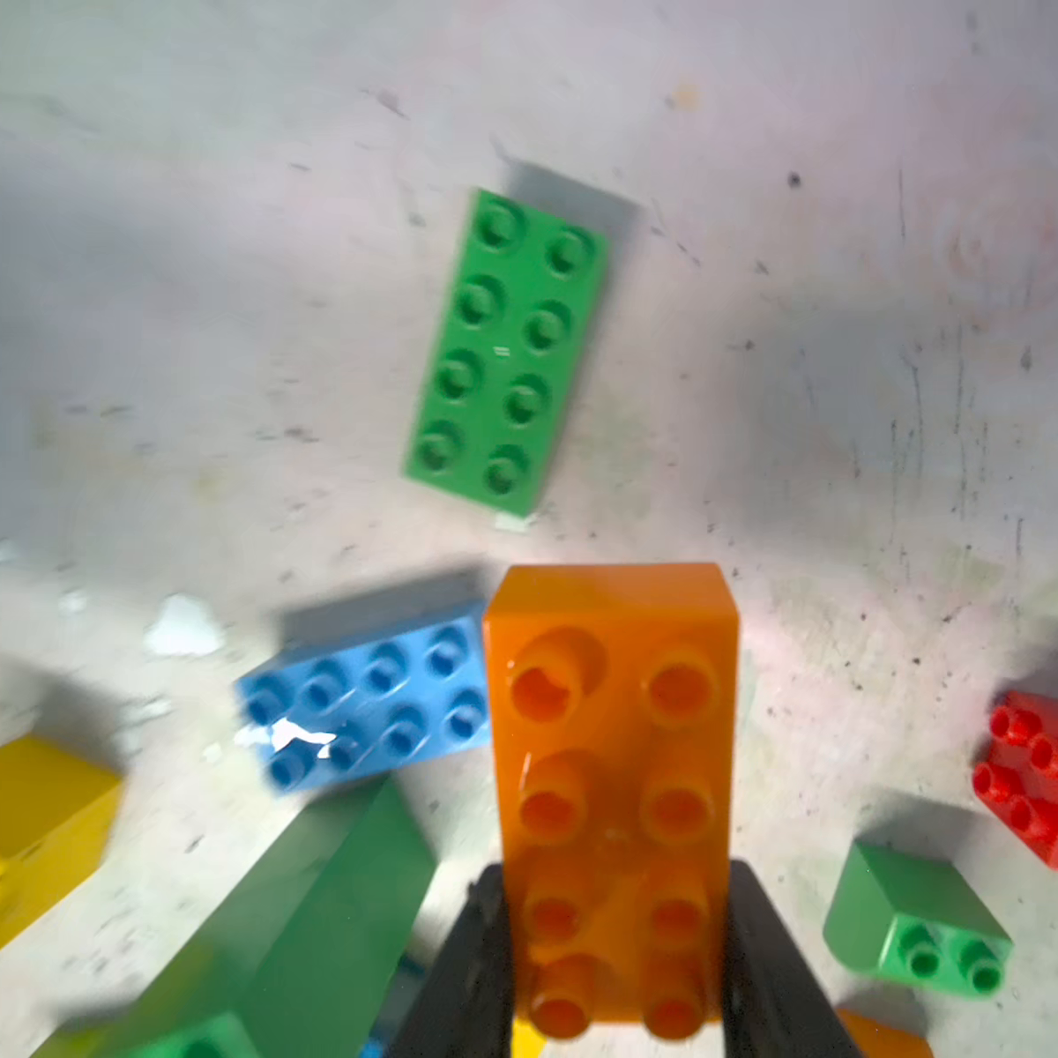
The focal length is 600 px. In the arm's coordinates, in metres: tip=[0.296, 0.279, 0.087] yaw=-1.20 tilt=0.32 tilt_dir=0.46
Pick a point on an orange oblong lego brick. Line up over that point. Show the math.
Orange oblong lego brick: pixel (614, 786)
Going straight down, the gripper lands at: (607, 888)
Offset right in the picture ≈ 0.002 m
Offset up in the picture ≈ 0.025 m
Picture right, in the arm's axes = (cos(yaw), sin(yaw)) = (cos(-1.20), sin(-1.20)) = (0.362, -0.932)
Picture up, in the arm's axes = (-sin(yaw), cos(yaw)) = (0.932, 0.362)
Move = offset right × picture right + offset up × picture up = 0.002 × (0.362, -0.932) + 0.025 × (0.932, 0.362) = (0.024, 0.007) m
New position = tip + move = (0.296, 0.279) + (0.024, 0.007) = (0.320, 0.286) m
Length of the move = √(0.024² + 0.007²) = 0.025 m
Lined up already (within 0.02 m)? 0.025 ≥ 0.02, so no
